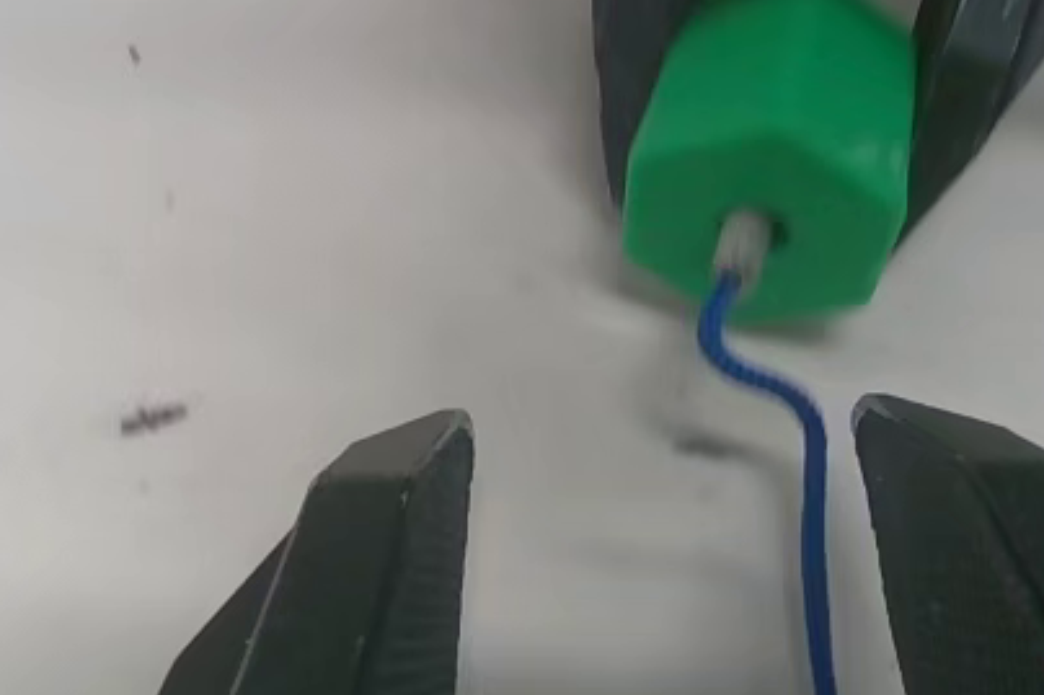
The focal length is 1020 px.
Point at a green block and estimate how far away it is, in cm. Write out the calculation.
Location: (763, 187)
Edges: (652, 97), (906, 193)
Span in pixels = √((906 - 652)² + (193 - 97)²) = 272 px
Actual span ≈ 2.9 cm
Distance from the camera = focal length × actual span / span in pixels = 1020 × 2.9 / 272 = 10.9 cm
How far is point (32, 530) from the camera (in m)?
0.108
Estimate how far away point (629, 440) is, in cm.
11.6
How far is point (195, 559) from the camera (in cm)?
10.7
